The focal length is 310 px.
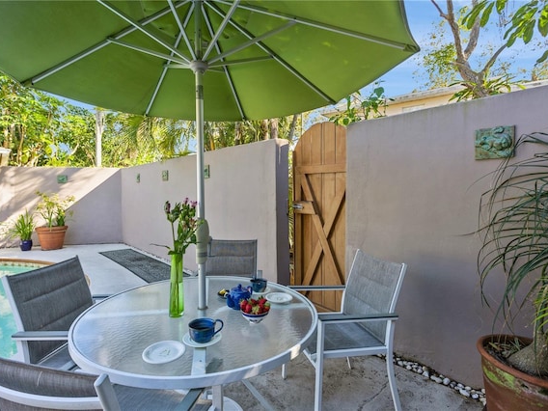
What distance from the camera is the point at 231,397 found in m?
2.16

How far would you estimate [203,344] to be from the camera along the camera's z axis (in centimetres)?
140

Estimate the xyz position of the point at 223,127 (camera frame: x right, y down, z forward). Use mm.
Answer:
(-1030, -1570, 6317)

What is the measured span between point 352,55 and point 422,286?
6.15ft

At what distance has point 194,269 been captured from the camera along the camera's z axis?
5.40 meters

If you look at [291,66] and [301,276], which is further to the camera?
[301,276]

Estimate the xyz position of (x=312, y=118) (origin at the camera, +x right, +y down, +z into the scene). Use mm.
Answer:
(1202, -2774, 10007)

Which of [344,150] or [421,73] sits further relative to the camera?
[421,73]

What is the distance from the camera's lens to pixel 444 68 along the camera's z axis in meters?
7.64

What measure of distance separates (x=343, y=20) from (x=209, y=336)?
1.76 metres

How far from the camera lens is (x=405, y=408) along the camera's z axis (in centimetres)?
213

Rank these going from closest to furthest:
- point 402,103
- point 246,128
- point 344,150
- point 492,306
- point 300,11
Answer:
point 300,11 → point 492,306 → point 344,150 → point 246,128 → point 402,103

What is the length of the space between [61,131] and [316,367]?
13442mm

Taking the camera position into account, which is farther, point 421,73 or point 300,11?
point 421,73

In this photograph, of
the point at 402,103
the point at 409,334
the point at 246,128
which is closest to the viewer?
the point at 409,334

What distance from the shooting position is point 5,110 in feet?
31.2

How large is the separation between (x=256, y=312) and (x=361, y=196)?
1.83 metres

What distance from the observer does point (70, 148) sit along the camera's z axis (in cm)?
1332

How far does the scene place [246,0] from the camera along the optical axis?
1.94m

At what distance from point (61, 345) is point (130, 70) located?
2041 mm

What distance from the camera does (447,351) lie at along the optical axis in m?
2.48

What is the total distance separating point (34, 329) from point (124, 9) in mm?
1960

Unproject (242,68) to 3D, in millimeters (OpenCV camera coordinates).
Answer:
(-262, -1140, 2595)
